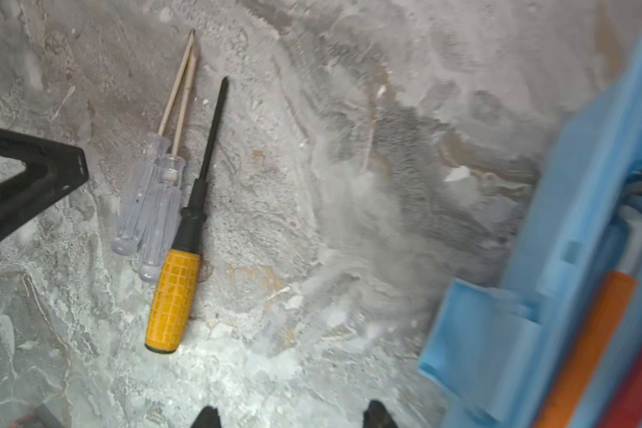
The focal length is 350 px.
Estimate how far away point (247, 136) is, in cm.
22.2
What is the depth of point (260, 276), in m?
0.210
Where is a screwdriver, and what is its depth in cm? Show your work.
Location: (178, 278)
Edge pixels: (160, 352), (226, 77)
Apparent span = √((226 − 160)² + (352 − 77)²) = 283 px
Physical span ≈ 16.2 cm
Depth = focal length × physical span / apparent span = 350 × 16.2 / 283 = 20.0 cm
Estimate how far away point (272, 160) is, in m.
0.216
